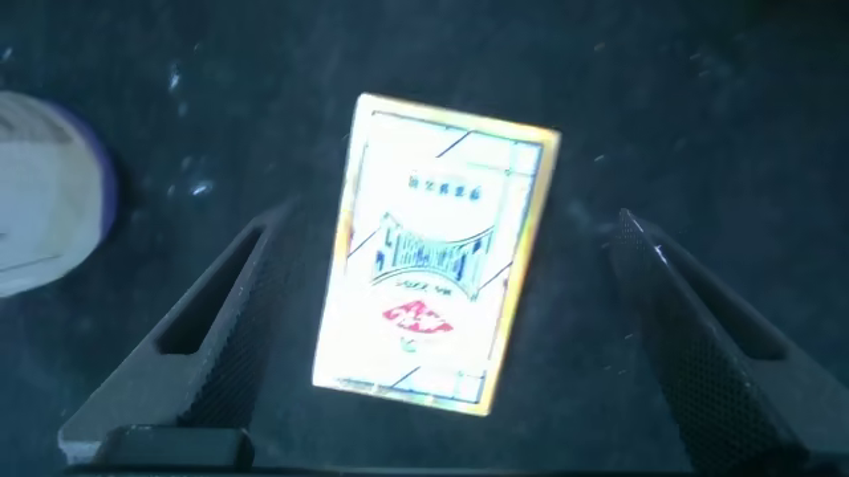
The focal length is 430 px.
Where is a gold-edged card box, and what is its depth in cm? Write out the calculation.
Location: (438, 285)
Edge pixels: (404, 401), (459, 113)
Size in pixels = √((459 - 404)² + (401 - 113)²) = 293 px
True size ≈ 9.3 cm
Depth = focal length · true size / size in pixels = 430 · 9.3 / 293 = 13.6 cm
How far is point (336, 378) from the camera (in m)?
0.142
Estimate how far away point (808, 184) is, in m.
0.140
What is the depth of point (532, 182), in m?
0.125
